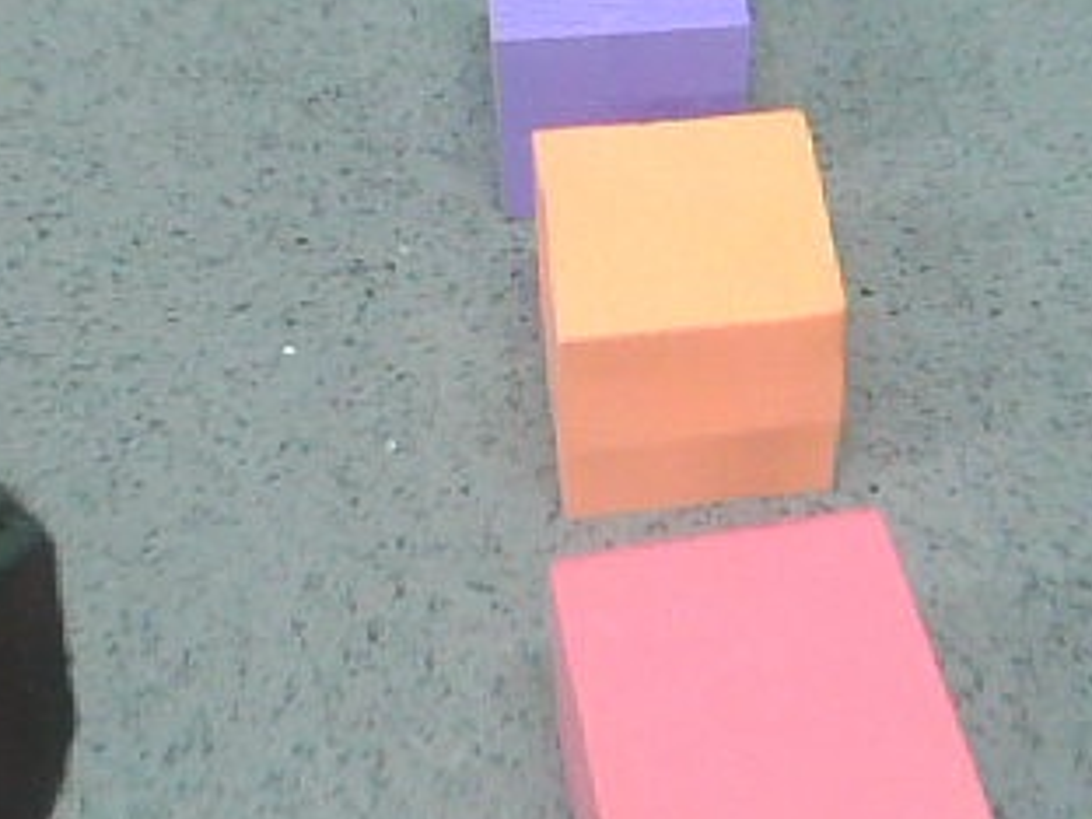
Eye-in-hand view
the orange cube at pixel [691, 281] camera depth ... 339 millimeters.
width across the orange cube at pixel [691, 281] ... 59 millimeters.
